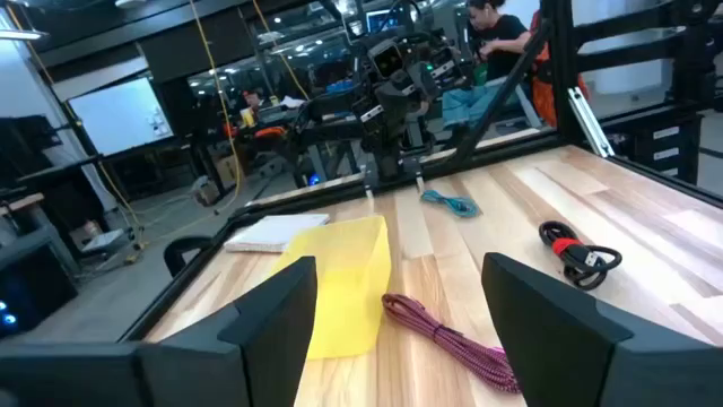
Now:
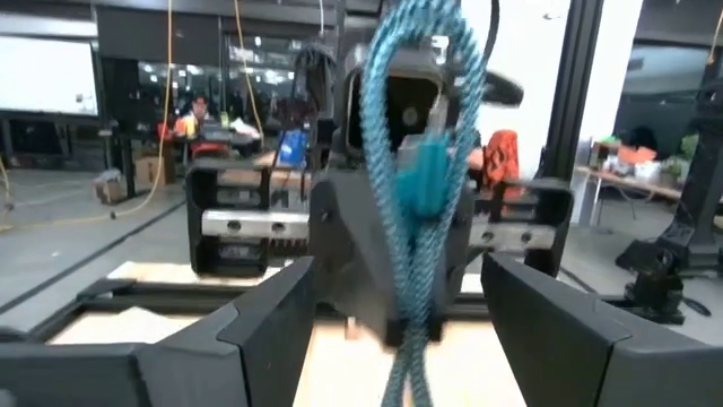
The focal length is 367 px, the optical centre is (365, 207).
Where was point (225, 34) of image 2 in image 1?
[248, 22]
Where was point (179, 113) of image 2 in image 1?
[235, 110]
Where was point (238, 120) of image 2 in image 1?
[286, 97]
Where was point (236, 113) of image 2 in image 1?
[282, 93]
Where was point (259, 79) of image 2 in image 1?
[291, 57]
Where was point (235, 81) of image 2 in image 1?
[272, 65]
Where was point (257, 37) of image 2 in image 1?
[276, 16]
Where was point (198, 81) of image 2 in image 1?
[239, 78]
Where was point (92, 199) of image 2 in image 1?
[195, 205]
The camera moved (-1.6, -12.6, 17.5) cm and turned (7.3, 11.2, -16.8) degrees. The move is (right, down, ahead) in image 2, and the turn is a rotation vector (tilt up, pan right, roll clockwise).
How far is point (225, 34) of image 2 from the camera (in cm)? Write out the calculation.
Same point in image 1: (248, 22)
Lens distortion: small
With the camera's turn undone = (248, 22) rotated by (-7.3, -11.2, 16.8) degrees = (228, 31)
Parallax in x = 228 - 225 = 3 px, too small to triangulate
Depth by eye ≈ 424.9 cm
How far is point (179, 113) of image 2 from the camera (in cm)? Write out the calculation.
Same point in image 1: (235, 110)
Lens distortion: small
With the camera's turn undone = (235, 110) rotated by (-7.3, -11.2, 16.8) degrees = (184, 107)
Parallax in y = 107 - 113 = -6 px, too small to triangulate
Depth by eye ≈ 409.6 cm
